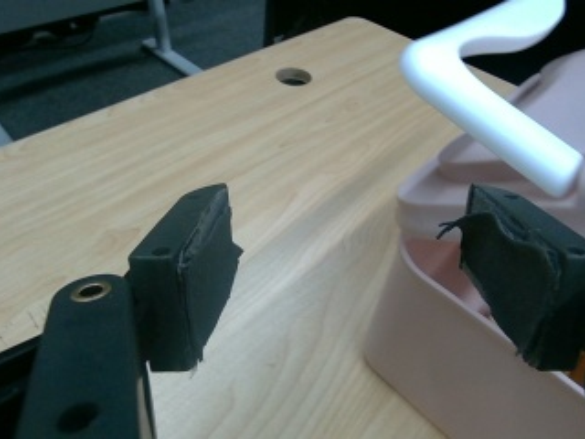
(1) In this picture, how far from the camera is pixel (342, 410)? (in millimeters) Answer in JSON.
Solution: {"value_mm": 260}
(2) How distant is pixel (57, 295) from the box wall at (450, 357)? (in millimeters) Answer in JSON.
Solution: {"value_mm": 189}
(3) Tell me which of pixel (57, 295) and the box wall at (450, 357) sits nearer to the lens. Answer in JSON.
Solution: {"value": "pixel (57, 295)"}
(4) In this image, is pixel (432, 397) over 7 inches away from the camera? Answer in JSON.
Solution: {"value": true}
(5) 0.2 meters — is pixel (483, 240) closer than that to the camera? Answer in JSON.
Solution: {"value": true}
